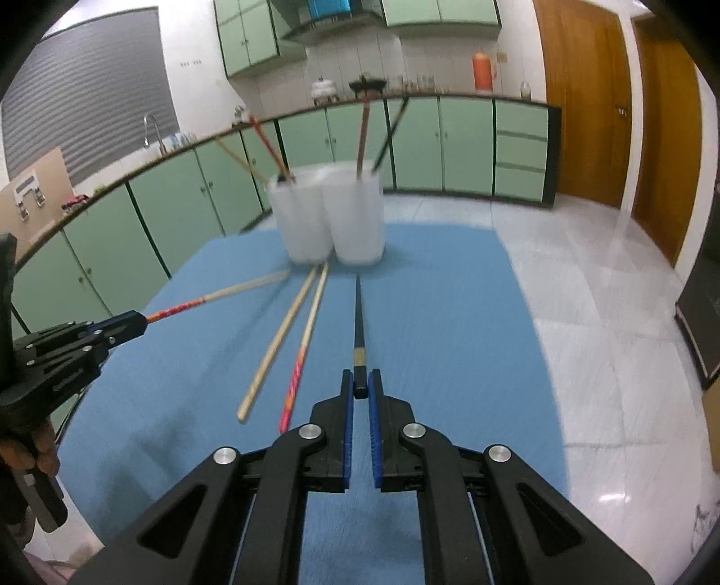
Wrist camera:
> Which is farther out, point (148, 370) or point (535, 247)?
Point (535, 247) sits farther back.
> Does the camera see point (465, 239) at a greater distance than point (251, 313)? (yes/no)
Yes
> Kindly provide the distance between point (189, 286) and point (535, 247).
About 1.507 m apart.
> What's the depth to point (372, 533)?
Point (372, 533) sits about 0.135 m away.
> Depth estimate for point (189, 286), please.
I'd estimate 0.408 m.
